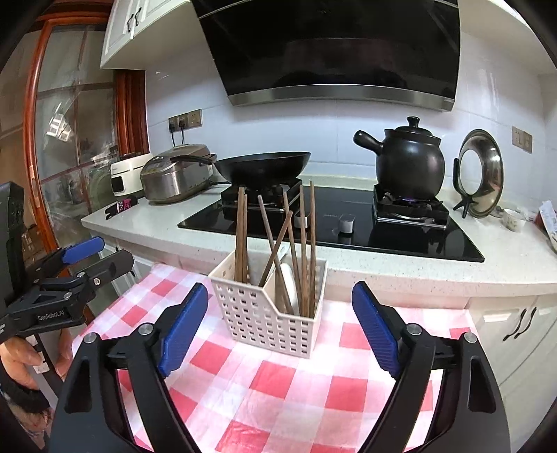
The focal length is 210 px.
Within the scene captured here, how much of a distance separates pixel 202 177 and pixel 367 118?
28.81 inches

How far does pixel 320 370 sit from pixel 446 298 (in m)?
0.286

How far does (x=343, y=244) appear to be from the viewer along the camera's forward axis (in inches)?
16.74

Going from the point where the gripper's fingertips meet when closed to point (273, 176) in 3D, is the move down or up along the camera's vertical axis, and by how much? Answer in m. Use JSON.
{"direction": "up", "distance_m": 0.183}

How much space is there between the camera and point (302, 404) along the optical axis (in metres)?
0.224

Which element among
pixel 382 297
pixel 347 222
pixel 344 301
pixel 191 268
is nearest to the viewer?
pixel 382 297

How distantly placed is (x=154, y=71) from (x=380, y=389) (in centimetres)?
170.2

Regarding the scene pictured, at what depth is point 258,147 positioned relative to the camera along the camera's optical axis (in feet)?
3.054

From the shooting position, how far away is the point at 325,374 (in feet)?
0.877

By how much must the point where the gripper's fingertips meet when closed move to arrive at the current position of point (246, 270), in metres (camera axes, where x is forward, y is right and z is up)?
(0.207, -0.053, -0.026)

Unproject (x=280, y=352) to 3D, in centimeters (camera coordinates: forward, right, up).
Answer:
(31.2, 0.1, -19.8)

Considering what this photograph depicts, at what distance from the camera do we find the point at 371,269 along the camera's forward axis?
1.141ft

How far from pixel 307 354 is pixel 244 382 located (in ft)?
0.345

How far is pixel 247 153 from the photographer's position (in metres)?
0.961

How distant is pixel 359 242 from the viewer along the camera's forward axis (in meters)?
0.428

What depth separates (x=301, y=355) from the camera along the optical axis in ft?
0.967

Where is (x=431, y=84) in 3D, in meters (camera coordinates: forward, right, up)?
(0.471, 0.523, 0.506)

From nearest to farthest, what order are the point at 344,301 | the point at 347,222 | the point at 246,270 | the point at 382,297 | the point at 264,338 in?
the point at 264,338, the point at 246,270, the point at 382,297, the point at 344,301, the point at 347,222

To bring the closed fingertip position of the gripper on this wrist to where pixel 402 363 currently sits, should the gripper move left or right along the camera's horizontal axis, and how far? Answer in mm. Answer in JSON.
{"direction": "right", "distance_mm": 48}

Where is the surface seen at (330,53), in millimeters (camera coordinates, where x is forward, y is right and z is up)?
(519, 168, 590)

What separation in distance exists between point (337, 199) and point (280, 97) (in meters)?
0.459

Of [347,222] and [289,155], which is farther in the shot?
[289,155]

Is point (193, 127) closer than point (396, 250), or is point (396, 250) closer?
point (396, 250)

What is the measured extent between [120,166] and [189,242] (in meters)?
0.779

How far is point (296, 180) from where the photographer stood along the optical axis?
71.6 centimetres

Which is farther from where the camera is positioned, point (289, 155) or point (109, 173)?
point (109, 173)

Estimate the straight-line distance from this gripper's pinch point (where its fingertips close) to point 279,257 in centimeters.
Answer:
17.8
